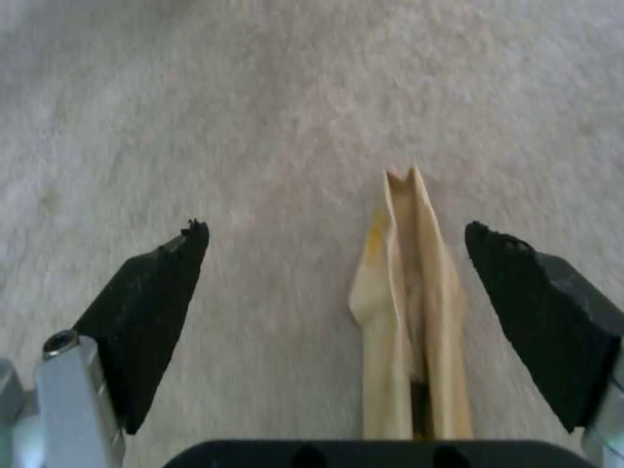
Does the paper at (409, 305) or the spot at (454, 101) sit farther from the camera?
The spot at (454, 101).
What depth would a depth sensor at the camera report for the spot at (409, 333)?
18 cm.
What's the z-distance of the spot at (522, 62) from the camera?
29 cm.
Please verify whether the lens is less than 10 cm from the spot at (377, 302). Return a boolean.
False
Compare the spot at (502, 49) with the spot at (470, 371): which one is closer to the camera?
The spot at (470, 371).
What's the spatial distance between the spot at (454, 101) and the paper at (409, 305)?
17 cm.
